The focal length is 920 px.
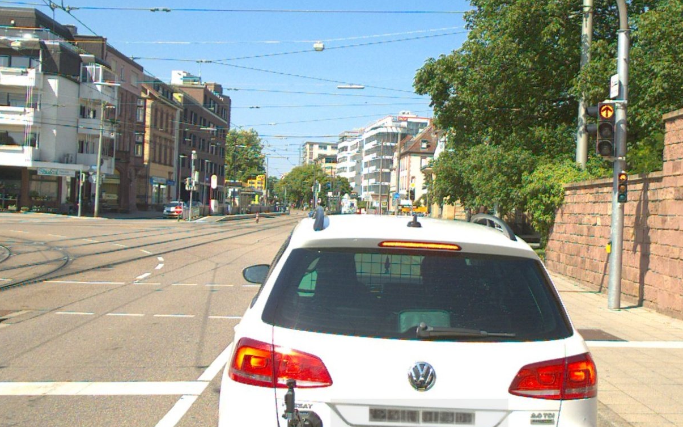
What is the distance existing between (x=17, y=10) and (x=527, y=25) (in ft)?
195

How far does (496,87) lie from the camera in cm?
2568

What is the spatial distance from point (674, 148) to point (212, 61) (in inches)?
665

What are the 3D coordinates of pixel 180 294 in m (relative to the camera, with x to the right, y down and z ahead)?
(-2.60, 1.24, 14.92)

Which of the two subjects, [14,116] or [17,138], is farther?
[17,138]

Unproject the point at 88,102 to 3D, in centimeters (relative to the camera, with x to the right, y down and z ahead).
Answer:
(-2141, -895, 7850)

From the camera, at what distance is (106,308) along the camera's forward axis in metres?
13.0

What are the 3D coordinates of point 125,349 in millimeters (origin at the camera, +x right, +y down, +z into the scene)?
(-2193, 1314, 9441)

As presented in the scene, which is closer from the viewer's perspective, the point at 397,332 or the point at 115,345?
the point at 397,332

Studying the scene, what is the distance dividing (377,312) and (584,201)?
54.0ft

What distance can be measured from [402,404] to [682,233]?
10.7 metres

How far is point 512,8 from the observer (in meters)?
22.9

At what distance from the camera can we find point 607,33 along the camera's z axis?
26.4m

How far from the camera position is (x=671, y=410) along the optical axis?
6580 millimetres

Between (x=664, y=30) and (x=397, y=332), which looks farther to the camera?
(x=664, y=30)

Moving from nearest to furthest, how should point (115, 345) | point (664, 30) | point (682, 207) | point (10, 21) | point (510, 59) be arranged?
point (115, 345)
point (682, 207)
point (664, 30)
point (510, 59)
point (10, 21)

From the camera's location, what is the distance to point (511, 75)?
2580cm

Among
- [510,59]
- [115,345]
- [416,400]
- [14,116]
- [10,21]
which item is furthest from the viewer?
[10,21]

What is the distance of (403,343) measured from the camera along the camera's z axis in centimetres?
358

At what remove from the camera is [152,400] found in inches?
276

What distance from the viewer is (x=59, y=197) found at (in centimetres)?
7281

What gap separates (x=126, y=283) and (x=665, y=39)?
488 inches

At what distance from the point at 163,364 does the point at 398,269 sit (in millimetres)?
5106
